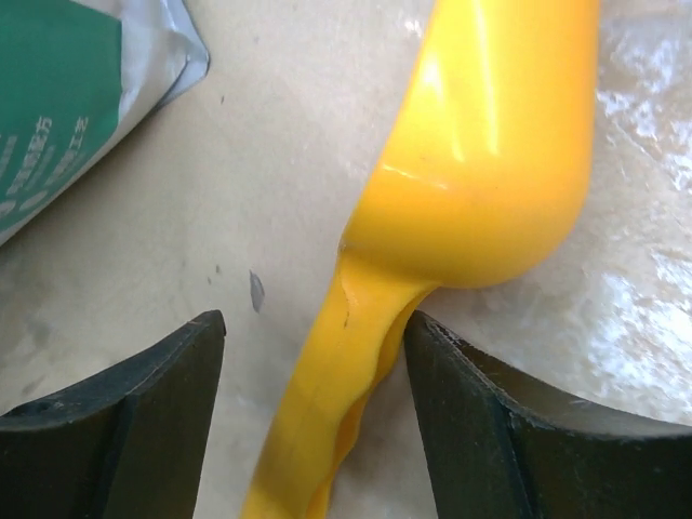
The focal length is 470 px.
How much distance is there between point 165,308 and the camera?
192mm

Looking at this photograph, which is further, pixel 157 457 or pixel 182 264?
pixel 182 264

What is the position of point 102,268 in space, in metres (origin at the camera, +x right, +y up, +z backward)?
(-0.112, -0.004, -0.207)

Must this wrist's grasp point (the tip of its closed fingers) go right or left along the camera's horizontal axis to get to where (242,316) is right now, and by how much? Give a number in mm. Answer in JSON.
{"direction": "left", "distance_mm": 28}

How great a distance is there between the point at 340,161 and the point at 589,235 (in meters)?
0.083

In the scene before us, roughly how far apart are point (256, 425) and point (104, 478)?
0.110m

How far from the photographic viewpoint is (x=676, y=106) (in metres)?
0.135

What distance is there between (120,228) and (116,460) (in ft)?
0.516

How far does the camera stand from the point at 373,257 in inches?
4.37

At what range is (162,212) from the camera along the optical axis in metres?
0.197

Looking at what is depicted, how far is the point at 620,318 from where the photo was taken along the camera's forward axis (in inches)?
5.29

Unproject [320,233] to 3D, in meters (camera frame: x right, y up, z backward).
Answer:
(-0.009, 0.010, -0.170)

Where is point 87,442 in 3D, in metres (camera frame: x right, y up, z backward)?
(-0.036, -0.025, -0.061)

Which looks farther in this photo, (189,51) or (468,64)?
(189,51)

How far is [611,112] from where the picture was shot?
14.0 cm

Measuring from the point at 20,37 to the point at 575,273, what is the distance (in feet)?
0.573

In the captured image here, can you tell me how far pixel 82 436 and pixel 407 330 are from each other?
0.340 feet

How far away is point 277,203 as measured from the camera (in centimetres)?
17.7

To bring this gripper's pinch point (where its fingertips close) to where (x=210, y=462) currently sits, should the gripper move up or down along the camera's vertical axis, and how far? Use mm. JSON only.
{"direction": "down", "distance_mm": 51}

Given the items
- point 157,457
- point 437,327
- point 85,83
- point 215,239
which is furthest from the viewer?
point 215,239

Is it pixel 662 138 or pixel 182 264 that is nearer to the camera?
pixel 662 138

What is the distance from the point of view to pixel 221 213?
18.6 cm

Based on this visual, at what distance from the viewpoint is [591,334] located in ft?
0.447

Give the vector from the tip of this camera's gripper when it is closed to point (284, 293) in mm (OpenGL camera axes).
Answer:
(-11, 16, -25)

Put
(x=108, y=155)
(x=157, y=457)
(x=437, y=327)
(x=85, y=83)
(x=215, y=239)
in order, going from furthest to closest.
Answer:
(x=108, y=155), (x=215, y=239), (x=85, y=83), (x=437, y=327), (x=157, y=457)

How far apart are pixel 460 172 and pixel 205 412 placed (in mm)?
91

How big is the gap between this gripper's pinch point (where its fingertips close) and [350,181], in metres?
0.061
